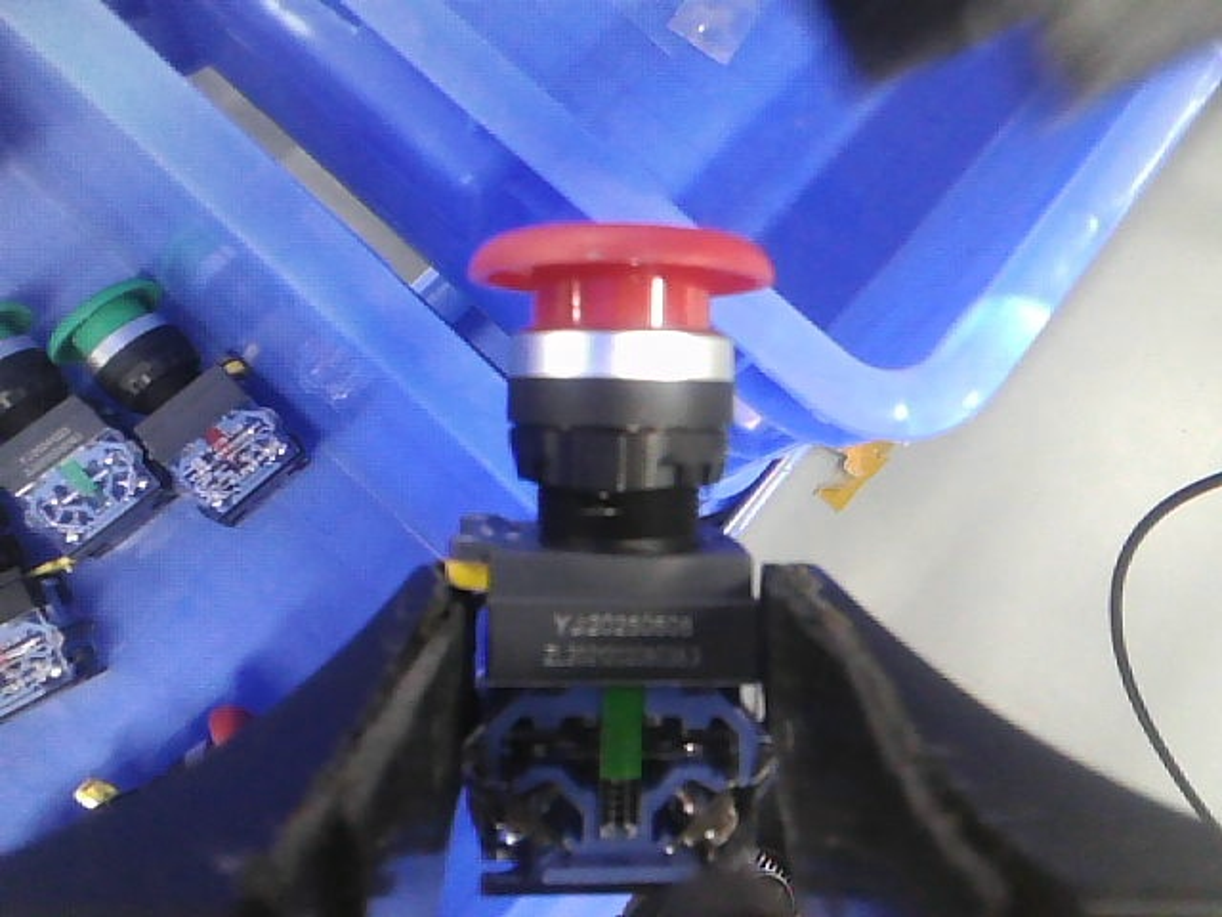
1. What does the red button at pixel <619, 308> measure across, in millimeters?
Probably around 11 millimeters.
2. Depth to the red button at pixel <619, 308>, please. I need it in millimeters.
It's about 101 millimeters away.
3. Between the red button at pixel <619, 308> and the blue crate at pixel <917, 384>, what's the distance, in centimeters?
Estimated: 11.2 centimeters.
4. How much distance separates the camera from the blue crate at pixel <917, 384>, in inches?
Somewhere near 7.6 inches.
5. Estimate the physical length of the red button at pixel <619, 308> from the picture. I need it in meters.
I'd say 0.035 meters.
